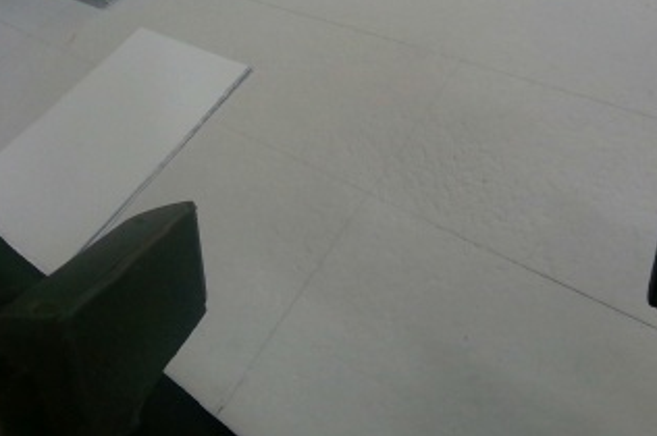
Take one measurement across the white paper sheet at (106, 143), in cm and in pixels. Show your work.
Real size ≈ 14.9 cm
Endpoints: (1, 235), (209, 53)
Size in the image = √((209 − 1)² + (235 − 53)²) = 276 px
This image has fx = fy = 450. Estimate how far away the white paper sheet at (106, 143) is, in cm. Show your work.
Distance from the camera = focal length × real size ÷ size in the image = 450 × 14.9 ÷ 276 = 24.3 cm
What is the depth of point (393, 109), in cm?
23.4
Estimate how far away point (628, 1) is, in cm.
24.9
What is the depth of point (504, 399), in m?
0.159
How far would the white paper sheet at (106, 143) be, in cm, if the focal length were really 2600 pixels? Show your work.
Distance from the camera = focal length × real size ÷ size in the image = 2600 × 14.9 ÷ 276 = 140.4 cm
